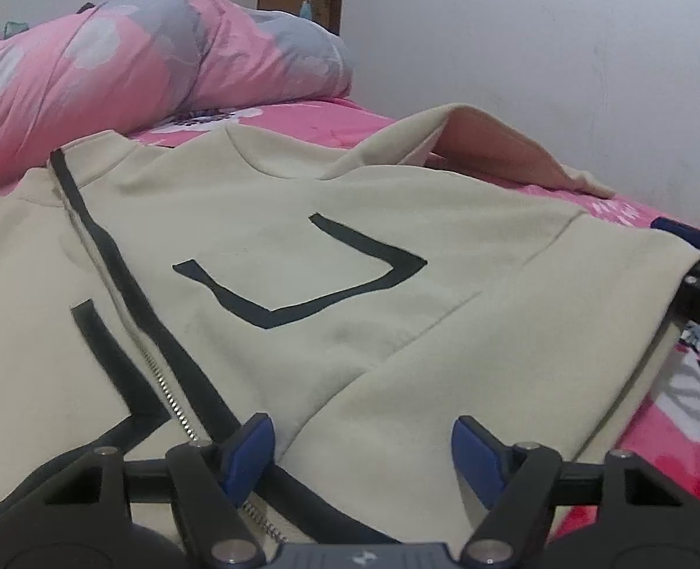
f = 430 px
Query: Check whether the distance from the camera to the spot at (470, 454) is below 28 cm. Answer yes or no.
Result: Yes.
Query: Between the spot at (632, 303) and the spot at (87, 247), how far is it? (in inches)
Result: About 14.2 in.
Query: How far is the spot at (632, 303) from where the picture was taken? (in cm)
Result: About 18.0 cm from the camera.
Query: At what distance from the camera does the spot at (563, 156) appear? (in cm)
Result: About 114.0 cm.
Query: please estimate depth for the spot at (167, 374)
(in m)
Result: The spot at (167, 374) sits about 0.182 m away.
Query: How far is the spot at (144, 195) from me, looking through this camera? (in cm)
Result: It's roughly 37.8 cm from the lens.
